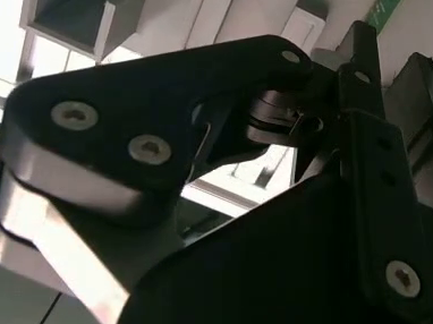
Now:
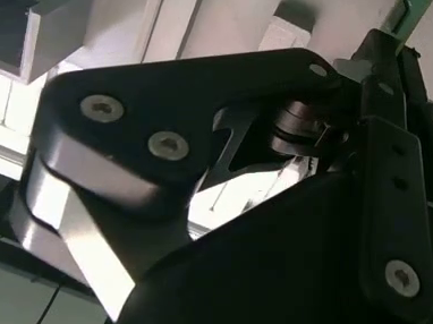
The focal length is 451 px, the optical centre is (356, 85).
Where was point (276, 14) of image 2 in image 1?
[297, 5]
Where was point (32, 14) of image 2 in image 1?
[108, 4]
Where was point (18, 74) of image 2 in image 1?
[92, 52]
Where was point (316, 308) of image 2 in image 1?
on the gripper
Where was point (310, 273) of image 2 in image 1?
on the gripper
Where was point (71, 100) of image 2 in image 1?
on the gripper
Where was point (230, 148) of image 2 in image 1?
on the gripper
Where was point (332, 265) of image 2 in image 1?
on the gripper
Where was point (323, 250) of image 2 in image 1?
on the gripper
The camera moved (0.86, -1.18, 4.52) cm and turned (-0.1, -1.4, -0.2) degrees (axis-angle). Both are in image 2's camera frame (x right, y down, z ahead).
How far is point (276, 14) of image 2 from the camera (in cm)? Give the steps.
Match in image 1: (297, 5)
Lens distortion: small
Without the rotation = (297, 5) rotated by (0.1, 1.4, 0.2) degrees = (308, 4)
Shift in x = 308 − 276 = 32 px
Pixels from centre = 308 − 356 = -48 px
Depth = (focal length × move right − pixels from centre × move ahead) / shift = (451 × 0.86 − (-48) × 4.52) / 32 = (387.86 − (-216.96)) / 32 = 604.82 / 32 = 18.9 cm
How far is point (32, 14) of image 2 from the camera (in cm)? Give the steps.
Match in image 1: (108, 4)
Lens distortion: too large to triangulate
Depth ≈ 15.4 cm
